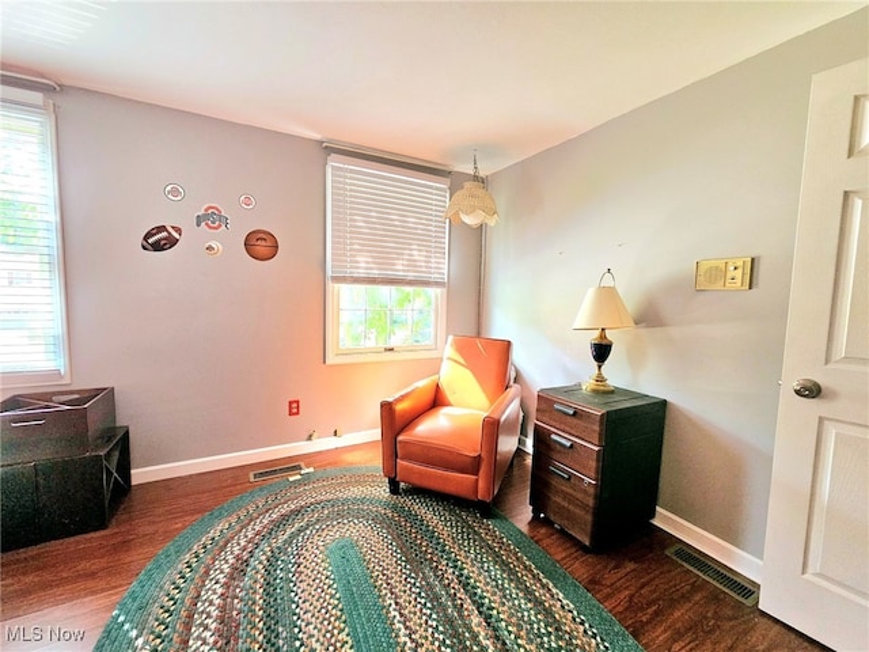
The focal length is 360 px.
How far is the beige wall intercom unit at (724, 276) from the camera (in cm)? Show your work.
Edge pixels: (694, 274), (753, 273)
Actual size ≈ 27.8 cm
Size in the image = √((753 - 694)² + (274 - 273)²) = 59 px
Depth = focal length × actual size / size in the image = 360 × 27.8 / 59 = 169.6 cm
